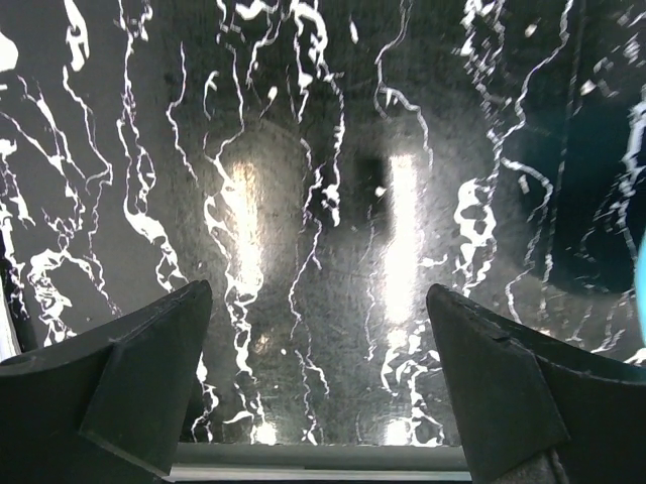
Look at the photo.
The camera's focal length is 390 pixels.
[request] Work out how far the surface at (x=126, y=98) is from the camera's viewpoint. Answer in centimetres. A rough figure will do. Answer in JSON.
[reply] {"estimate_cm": 24}
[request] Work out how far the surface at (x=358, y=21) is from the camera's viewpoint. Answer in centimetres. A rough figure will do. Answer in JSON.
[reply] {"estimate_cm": 23}
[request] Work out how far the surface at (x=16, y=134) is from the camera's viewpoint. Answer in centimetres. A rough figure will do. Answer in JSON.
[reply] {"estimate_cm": 25}
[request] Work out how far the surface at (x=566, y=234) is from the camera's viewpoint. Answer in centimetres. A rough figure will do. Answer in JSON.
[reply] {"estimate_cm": 25}
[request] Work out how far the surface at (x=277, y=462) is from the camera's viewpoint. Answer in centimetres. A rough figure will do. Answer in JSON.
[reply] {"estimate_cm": 32}
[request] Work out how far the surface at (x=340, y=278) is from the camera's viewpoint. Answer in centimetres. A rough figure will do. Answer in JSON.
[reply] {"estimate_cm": 27}
